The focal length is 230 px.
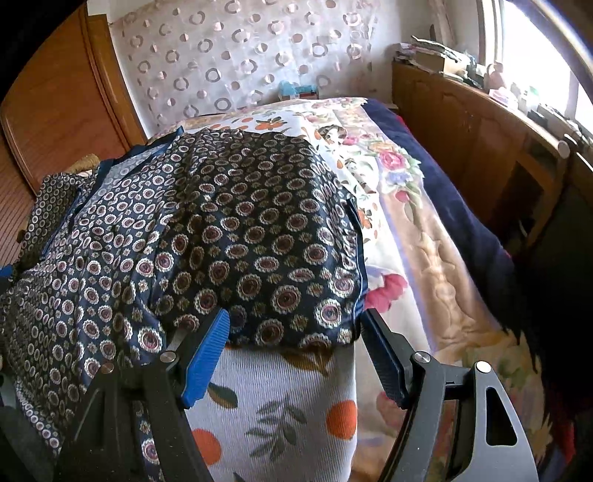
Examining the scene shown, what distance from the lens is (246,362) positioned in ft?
0.406

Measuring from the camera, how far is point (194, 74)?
1.416 meters

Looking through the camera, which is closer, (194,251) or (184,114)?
(194,251)

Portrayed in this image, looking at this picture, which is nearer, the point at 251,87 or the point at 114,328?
the point at 114,328

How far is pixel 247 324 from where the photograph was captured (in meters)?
0.128

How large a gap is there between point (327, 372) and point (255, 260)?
0.262 feet

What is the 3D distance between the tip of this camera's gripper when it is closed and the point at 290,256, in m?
0.038

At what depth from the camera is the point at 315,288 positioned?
128 millimetres

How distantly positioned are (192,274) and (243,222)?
53 millimetres

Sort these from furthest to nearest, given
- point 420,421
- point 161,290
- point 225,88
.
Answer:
1. point 225,88
2. point 161,290
3. point 420,421

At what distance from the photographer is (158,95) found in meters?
1.483

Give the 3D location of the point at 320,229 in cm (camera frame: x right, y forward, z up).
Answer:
(1.6, 14.9, 1.6)

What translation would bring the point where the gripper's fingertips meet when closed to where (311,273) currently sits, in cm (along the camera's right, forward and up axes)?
(0.8, 0.4, 2.6)

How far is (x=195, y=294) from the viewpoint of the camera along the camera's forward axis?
0.461 ft

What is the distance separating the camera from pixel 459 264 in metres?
0.423

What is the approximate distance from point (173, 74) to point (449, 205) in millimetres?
2254

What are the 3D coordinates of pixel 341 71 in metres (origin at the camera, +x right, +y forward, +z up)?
(0.391, 1.500, 1.573)

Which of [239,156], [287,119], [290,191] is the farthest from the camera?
[287,119]

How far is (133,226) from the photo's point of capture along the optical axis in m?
0.188

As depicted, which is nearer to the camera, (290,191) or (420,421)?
(420,421)

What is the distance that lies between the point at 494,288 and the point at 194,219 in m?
0.543

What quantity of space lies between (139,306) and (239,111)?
1395 mm

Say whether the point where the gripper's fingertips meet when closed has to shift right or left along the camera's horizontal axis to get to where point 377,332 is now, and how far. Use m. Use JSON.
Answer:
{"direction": "right", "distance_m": 0.035}

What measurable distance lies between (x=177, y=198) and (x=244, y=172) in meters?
0.072

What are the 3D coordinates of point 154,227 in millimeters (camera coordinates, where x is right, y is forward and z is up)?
(-128, 181, 25)

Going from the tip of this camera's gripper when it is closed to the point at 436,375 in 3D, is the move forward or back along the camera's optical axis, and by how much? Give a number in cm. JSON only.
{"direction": "back", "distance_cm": 6.9}

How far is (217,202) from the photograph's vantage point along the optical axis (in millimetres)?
185
